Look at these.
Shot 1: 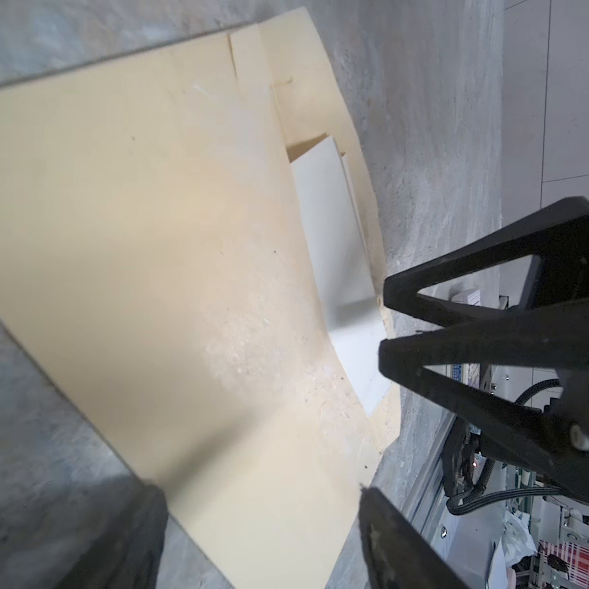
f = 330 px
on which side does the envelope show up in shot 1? Left
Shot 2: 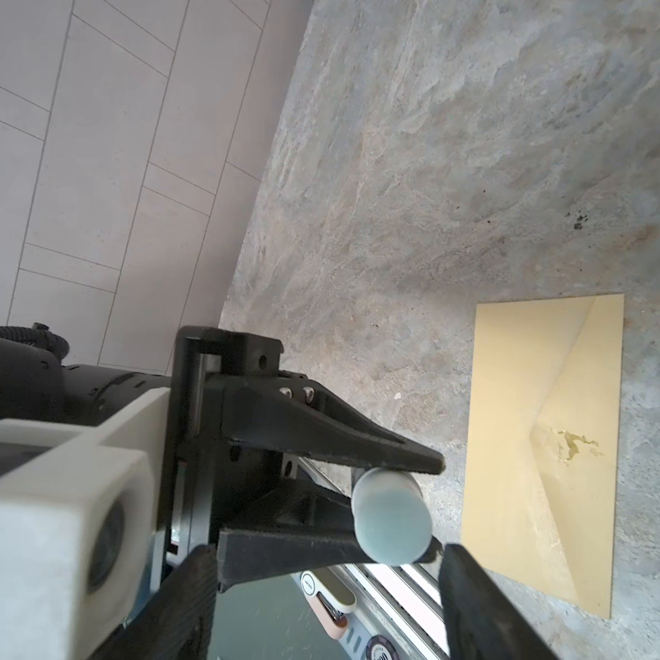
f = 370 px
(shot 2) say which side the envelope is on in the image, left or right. Right
